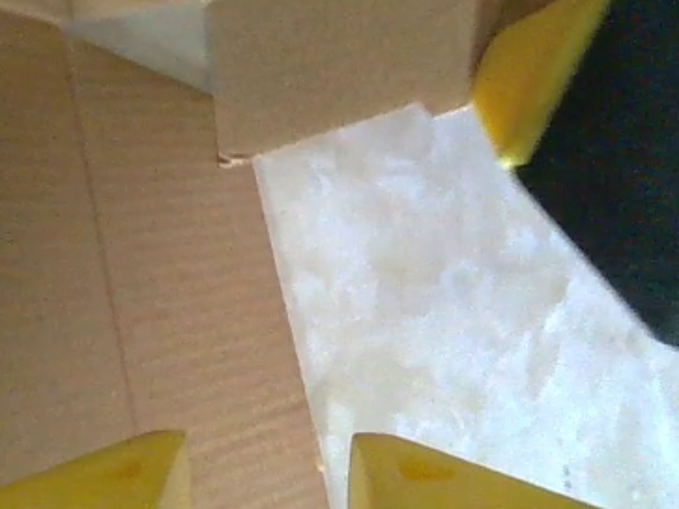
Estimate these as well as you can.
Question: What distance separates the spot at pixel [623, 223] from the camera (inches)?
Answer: 4.3 inches or so.

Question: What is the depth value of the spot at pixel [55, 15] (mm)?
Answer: 162 millimetres from the camera.

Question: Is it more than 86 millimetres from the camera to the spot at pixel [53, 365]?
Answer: Yes

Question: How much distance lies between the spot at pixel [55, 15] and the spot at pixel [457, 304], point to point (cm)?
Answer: Roughly 14.5 centimetres.

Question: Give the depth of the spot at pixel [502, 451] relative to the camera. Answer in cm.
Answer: The depth is 23.7 centimetres.

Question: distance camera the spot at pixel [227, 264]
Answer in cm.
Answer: Around 18.2 centimetres.

